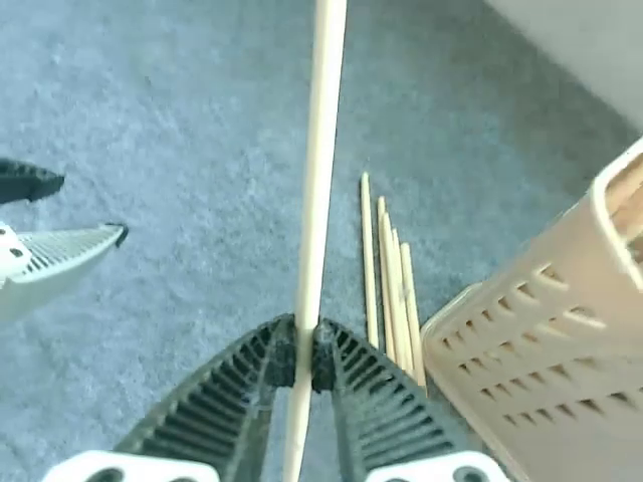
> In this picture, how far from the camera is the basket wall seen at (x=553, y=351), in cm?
17.0 centimeters from the camera.
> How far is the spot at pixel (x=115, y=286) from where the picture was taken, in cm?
Its depth is about 25.3 centimeters.
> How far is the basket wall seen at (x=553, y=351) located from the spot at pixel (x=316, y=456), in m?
Roughly 0.131 meters.
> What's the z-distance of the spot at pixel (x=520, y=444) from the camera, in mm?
The spot at pixel (x=520, y=444) sits about 226 millimeters away.
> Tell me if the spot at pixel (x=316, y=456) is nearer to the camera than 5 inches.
nope
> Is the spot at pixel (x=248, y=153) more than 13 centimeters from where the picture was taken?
yep
